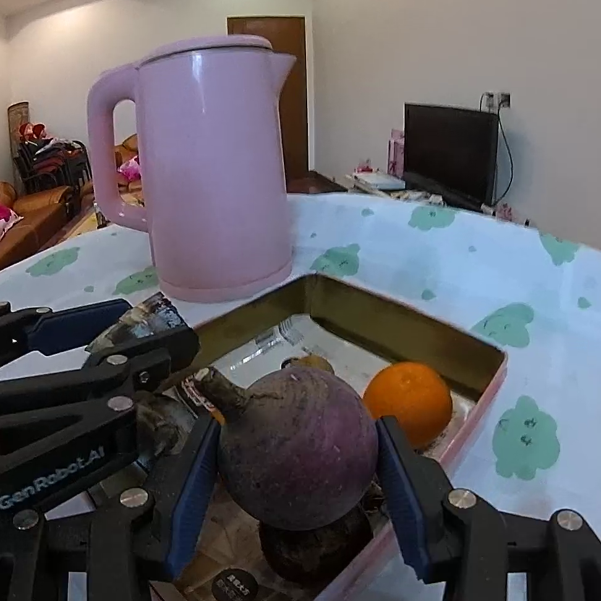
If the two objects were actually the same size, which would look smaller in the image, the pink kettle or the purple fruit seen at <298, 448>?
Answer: The pink kettle.
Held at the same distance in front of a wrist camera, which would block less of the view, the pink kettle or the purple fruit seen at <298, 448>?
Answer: The purple fruit.
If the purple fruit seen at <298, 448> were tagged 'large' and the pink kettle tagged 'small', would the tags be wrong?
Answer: Yes.
